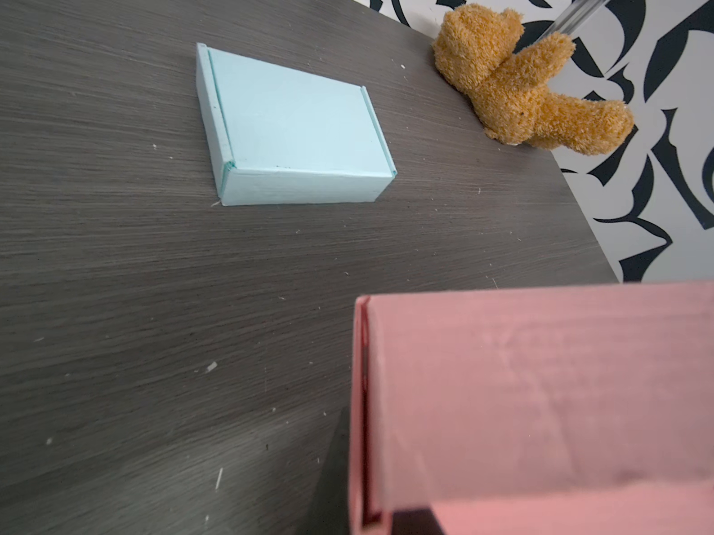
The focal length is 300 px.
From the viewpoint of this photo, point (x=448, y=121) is 451 millimetres away.
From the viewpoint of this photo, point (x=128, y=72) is 232 millimetres away.
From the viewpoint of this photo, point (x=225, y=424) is 187 millimetres away.
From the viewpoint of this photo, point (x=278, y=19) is 341 millimetres away.
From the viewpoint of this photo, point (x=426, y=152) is 393 millimetres away.
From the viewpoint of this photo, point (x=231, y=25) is 301 millimetres away.
